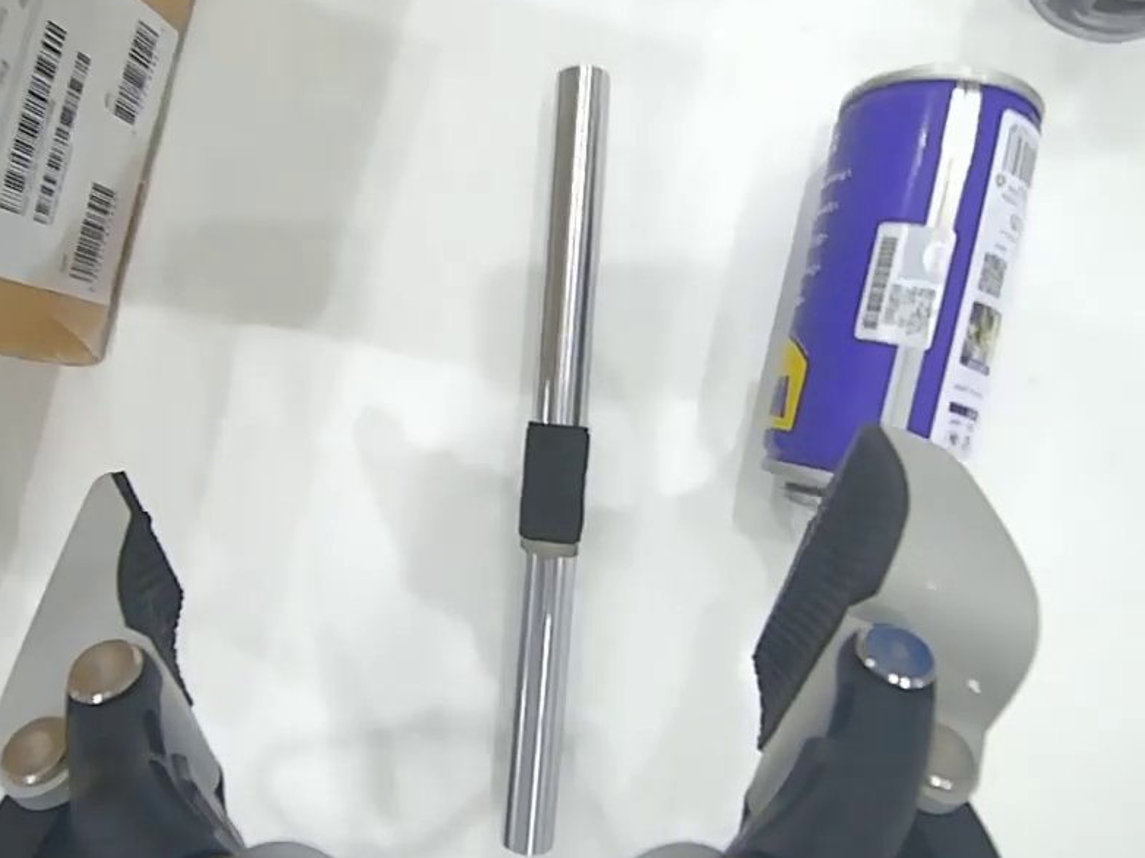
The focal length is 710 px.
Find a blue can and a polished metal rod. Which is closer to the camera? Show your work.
Blue can: at (904, 260), depth ≈ 15.3 cm
Polished metal rod: at (563, 244), depth ≈ 20.8 cm
Compare the depths: 15.3 < 20.8
Closer to the camera: blue can
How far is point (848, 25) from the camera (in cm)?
19.4
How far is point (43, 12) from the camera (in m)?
0.20
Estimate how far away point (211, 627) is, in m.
0.24
